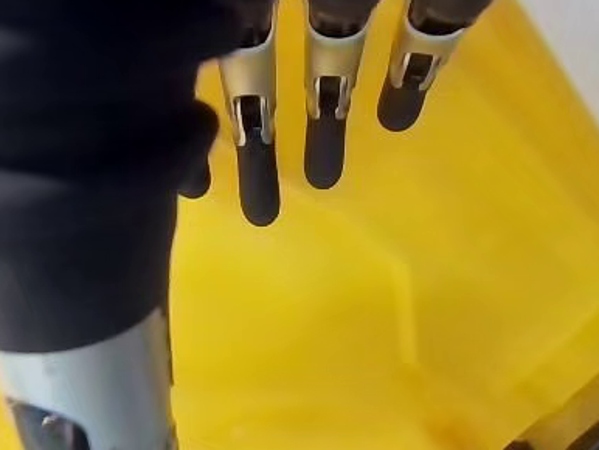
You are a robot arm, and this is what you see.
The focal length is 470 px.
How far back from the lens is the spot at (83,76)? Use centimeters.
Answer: ~4.4 cm
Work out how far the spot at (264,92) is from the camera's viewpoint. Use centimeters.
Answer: ~13.8 cm
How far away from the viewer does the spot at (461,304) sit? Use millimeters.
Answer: ~272 mm
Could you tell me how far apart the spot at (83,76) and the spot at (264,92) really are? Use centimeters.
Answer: ~9.8 cm
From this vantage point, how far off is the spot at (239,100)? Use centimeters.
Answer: ~13.5 cm
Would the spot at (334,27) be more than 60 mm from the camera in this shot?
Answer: yes
